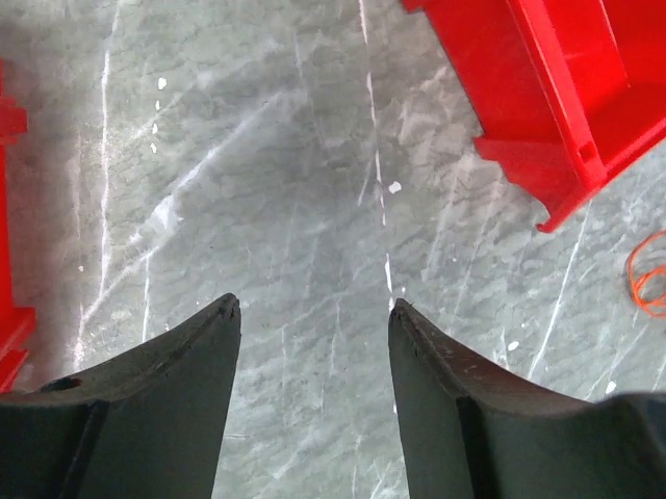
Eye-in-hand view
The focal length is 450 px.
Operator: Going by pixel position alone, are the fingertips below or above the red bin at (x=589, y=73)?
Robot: below
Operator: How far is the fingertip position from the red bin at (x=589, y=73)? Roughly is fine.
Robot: 9 in
